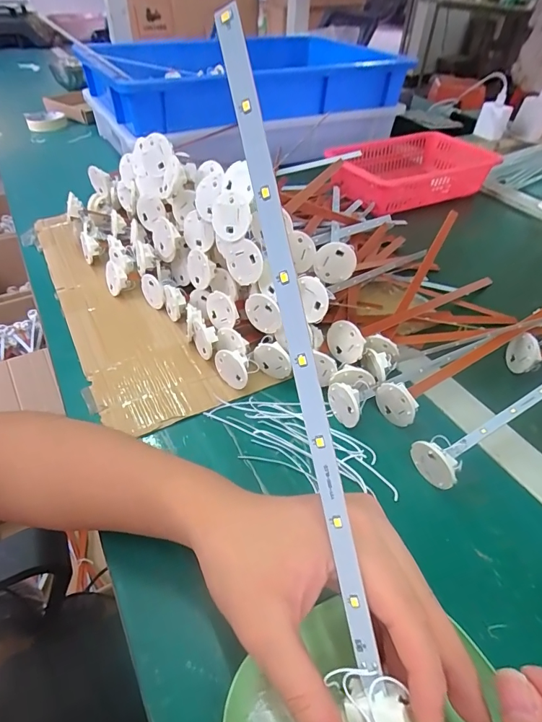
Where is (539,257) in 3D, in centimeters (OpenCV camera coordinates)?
(46.9, -17.8, 76.9)

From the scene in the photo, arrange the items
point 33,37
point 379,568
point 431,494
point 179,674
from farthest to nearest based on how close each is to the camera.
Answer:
point 33,37 > point 431,494 > point 179,674 > point 379,568

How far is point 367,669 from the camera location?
16.2 centimetres

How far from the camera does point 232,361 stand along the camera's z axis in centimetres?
36.6

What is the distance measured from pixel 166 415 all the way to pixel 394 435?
0.650ft

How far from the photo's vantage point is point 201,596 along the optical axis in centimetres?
25.4

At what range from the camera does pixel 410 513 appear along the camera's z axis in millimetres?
301

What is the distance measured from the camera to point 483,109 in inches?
31.45

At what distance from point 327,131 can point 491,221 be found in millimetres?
333

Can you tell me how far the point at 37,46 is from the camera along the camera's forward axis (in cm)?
142.5

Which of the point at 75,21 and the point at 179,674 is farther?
the point at 75,21

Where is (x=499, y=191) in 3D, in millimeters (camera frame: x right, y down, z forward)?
(378, -277, 734)

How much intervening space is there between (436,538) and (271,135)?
704mm

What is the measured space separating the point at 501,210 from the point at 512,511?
604 mm

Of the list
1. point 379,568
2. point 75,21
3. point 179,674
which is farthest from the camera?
point 75,21

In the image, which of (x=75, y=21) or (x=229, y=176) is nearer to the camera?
(x=229, y=176)

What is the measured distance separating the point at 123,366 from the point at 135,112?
1.526 ft

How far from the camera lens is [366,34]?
5.226 feet

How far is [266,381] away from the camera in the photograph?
0.39m

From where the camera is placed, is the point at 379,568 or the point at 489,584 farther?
the point at 489,584

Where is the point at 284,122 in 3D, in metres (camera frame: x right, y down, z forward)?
(0.022, -0.408, 0.753)

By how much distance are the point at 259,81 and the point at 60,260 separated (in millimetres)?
431

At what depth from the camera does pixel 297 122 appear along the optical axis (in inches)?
30.21
